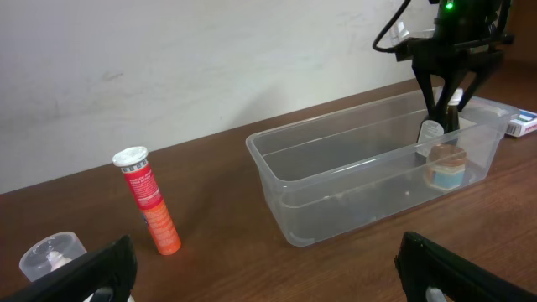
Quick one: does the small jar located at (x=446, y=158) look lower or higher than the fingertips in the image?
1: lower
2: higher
2

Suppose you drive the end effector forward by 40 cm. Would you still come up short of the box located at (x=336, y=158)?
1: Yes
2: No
2

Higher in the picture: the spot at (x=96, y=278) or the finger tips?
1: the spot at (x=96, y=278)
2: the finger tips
2

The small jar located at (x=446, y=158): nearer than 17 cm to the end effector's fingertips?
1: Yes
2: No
2

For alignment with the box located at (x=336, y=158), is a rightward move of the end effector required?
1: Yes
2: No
1

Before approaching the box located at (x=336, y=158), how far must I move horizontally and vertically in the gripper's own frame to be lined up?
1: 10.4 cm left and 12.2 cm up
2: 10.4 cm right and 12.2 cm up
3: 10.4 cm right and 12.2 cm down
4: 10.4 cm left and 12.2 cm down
3

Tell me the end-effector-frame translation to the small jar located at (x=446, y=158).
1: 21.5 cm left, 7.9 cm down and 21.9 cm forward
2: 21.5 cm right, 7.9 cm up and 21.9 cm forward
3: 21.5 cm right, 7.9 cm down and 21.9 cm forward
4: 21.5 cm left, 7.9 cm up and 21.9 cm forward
3

